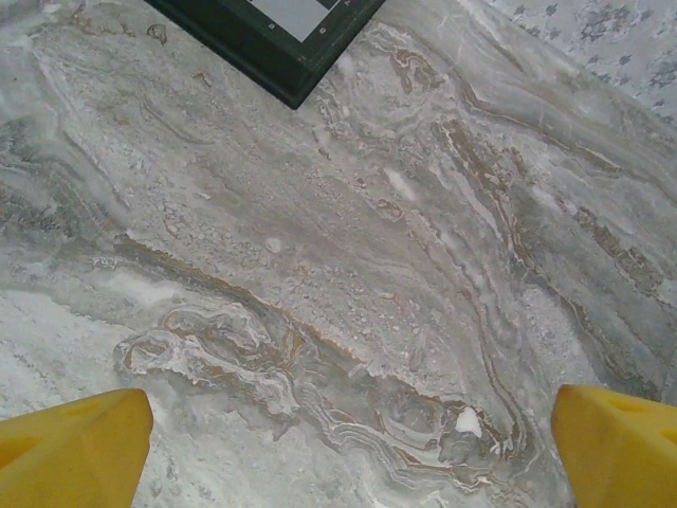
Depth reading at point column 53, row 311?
approx. 21.1 centimeters
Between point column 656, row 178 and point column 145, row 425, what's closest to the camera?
point column 145, row 425
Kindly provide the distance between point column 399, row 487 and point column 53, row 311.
approx. 21.9 centimeters
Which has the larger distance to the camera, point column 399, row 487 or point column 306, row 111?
point column 306, row 111
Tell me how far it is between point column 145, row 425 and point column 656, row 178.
approx. 56.3 centimeters
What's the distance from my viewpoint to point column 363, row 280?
approx. 28.5 centimeters
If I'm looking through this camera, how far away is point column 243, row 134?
approx. 28.3 centimeters
